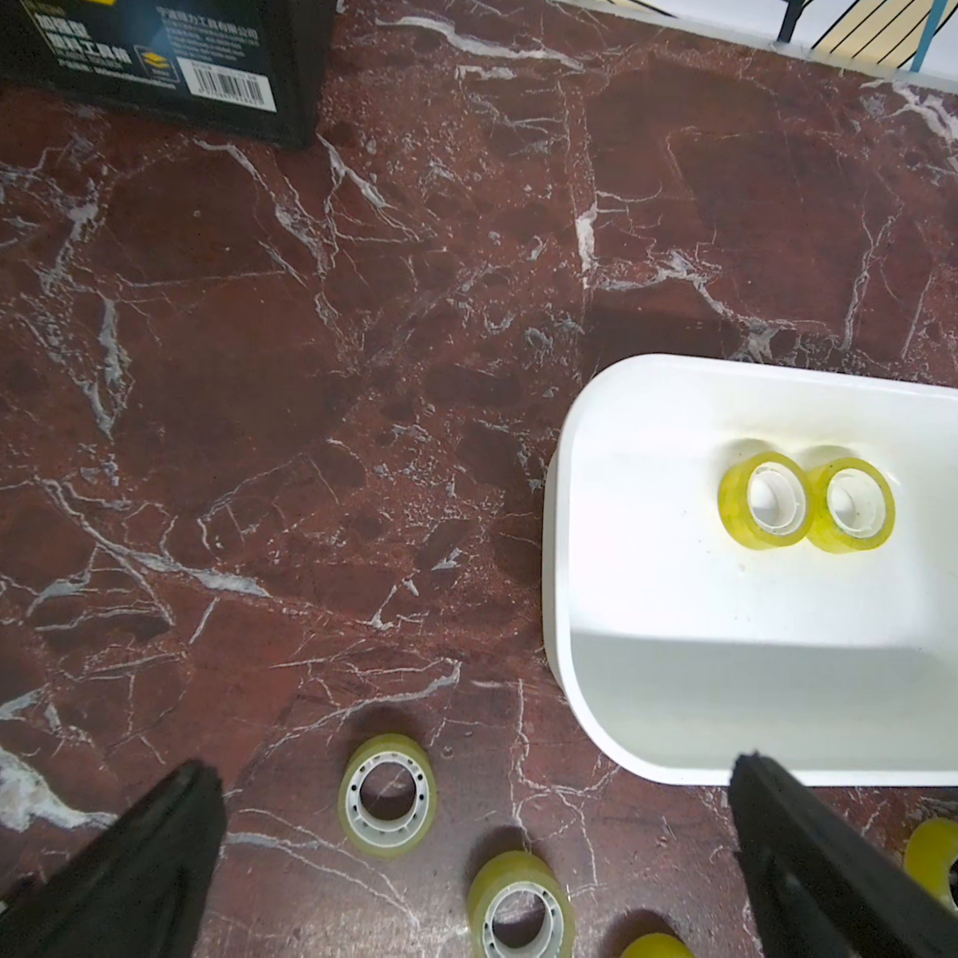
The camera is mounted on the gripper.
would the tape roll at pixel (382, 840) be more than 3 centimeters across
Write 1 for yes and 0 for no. 1
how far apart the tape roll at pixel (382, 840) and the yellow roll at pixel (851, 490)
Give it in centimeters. roughly 29.1 centimeters
